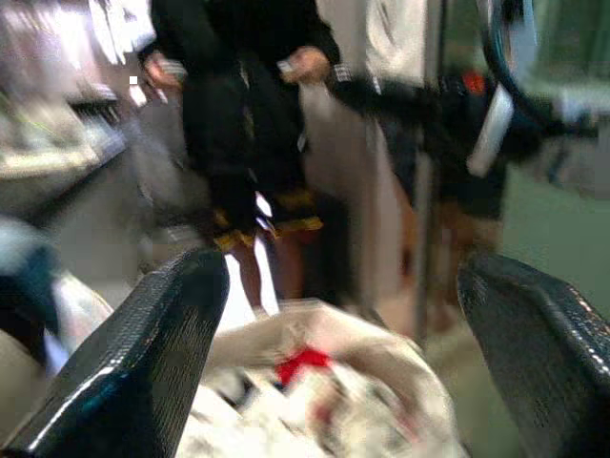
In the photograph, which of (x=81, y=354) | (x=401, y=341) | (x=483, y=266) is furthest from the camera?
(x=401, y=341)

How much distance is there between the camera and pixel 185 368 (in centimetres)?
7.5

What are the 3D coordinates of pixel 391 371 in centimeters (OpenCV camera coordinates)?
(12.8, 21.8, 60.2)

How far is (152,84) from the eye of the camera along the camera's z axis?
1103 mm

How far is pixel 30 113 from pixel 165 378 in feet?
4.887

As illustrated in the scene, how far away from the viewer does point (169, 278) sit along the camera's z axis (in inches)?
2.95

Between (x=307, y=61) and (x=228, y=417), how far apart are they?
0.896 metres

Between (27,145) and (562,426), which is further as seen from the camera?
(27,145)

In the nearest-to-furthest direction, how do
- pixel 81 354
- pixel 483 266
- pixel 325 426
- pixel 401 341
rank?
pixel 81 354
pixel 483 266
pixel 325 426
pixel 401 341

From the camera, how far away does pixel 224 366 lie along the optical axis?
24.52 inches

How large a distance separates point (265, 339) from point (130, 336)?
0.647m

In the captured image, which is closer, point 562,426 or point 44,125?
point 562,426

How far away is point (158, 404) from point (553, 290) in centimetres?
7.4

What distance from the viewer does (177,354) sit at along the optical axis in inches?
2.79

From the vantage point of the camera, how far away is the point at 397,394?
1.865 feet

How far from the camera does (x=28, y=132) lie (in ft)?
3.513

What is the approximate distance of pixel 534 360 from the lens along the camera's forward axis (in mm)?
70

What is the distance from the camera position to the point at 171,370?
0.224 feet

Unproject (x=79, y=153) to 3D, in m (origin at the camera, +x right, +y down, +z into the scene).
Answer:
(-0.605, -0.210, 0.990)

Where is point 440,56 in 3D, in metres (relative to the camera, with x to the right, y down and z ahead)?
(0.329, -0.445, 0.954)

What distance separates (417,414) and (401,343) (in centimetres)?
11.2

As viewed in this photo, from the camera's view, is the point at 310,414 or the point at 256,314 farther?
the point at 256,314

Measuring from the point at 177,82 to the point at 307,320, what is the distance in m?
0.805
